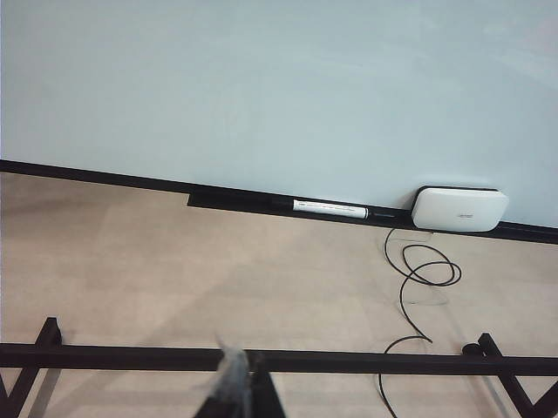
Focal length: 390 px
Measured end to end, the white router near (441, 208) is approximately 13.3 cm.
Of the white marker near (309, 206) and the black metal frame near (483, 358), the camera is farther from the black metal frame.
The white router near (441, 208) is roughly 6.2 cm across.
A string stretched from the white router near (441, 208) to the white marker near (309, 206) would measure 18.2 cm.
